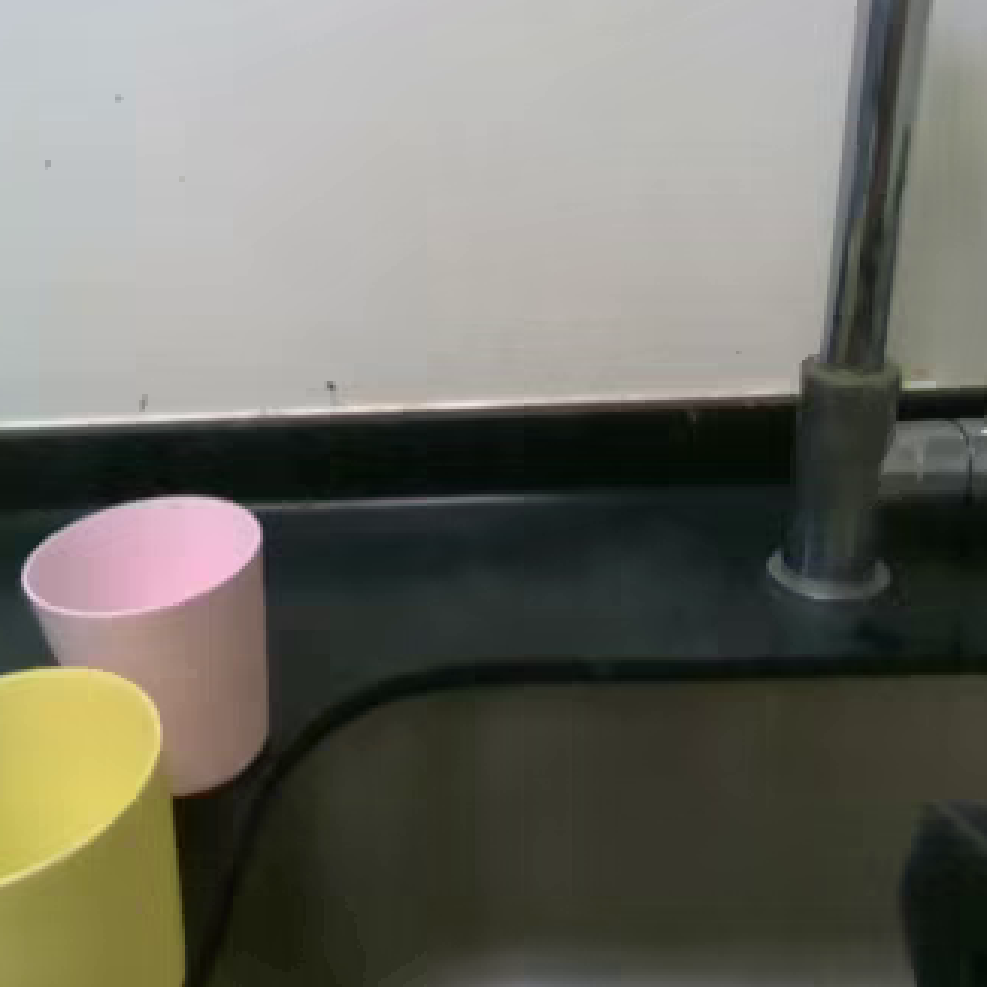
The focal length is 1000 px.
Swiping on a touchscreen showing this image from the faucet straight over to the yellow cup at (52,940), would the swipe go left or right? left
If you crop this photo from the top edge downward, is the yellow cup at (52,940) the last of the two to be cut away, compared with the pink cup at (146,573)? yes
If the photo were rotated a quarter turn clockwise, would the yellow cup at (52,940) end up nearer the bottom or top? top
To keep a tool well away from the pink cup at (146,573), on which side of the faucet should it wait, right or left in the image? right
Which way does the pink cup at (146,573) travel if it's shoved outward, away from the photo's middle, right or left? left
